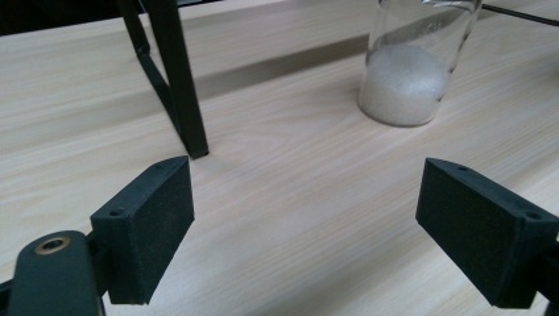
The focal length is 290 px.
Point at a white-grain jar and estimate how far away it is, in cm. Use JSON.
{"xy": [413, 73], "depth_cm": 20.2}
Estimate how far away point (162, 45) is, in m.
0.140
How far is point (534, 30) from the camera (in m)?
0.367
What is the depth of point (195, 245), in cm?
15.2
